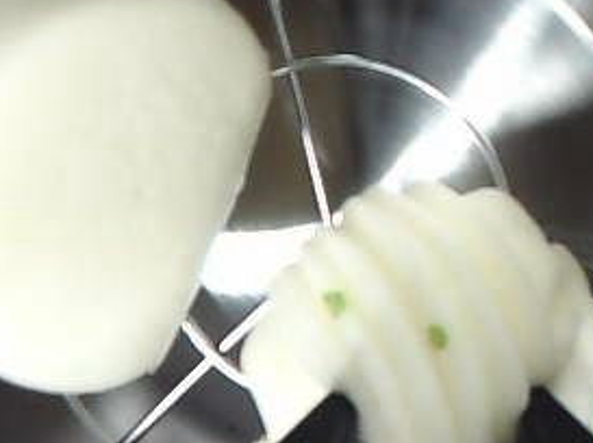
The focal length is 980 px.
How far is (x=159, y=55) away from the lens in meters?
0.13

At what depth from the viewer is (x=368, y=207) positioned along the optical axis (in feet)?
0.42

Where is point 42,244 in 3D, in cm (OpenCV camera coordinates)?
(-3.4, 0.3, 13.8)

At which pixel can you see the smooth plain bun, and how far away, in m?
(64, 163), 0.134 m

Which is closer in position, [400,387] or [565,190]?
[400,387]

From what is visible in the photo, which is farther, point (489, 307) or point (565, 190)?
point (565, 190)

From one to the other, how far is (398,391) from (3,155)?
60 millimetres

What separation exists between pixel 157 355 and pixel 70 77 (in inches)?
1.83

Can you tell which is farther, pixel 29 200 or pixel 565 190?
pixel 565 190

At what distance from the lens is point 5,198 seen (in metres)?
0.14

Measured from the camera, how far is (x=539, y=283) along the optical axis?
0.12 m

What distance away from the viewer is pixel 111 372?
150 mm

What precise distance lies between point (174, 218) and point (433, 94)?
0.09m

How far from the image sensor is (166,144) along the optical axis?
0.14 metres

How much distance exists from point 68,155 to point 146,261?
1.9 centimetres

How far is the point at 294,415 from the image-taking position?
5.06 inches

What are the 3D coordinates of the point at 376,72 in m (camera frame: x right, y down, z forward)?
(0.018, -0.033, 0.217)

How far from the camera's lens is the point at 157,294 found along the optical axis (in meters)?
0.15
